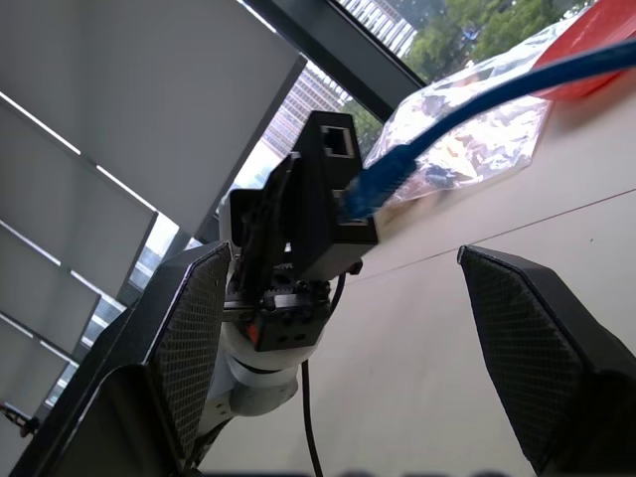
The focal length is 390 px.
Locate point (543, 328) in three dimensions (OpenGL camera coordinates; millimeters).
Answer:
(40, -16, -67)

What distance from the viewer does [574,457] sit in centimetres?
6.2

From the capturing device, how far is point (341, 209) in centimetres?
14.2

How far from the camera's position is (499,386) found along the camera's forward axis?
8.2 cm

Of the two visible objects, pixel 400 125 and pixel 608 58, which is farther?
pixel 400 125

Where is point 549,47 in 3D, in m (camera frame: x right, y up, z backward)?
(0.257, 0.208, -0.422)

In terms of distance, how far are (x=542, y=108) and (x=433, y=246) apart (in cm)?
19.5

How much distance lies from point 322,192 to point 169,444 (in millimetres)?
99

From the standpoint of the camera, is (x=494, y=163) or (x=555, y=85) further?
(x=494, y=163)

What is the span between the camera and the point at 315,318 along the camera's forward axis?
20.0 cm

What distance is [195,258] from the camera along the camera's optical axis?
0.08 m

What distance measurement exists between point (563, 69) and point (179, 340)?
0.09m

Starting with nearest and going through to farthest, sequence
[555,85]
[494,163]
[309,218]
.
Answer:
[555,85] → [309,218] → [494,163]

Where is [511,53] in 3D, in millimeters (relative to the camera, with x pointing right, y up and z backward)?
(243, 227, -476)

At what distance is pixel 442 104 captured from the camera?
1.761ft

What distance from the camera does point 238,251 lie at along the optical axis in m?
0.23

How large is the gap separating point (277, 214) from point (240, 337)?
8.3cm

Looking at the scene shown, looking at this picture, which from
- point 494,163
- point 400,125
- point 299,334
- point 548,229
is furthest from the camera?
point 400,125

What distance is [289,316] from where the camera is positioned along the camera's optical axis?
7.60 inches

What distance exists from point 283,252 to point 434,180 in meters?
0.38

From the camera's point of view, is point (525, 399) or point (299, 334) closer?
point (525, 399)

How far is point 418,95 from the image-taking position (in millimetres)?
568
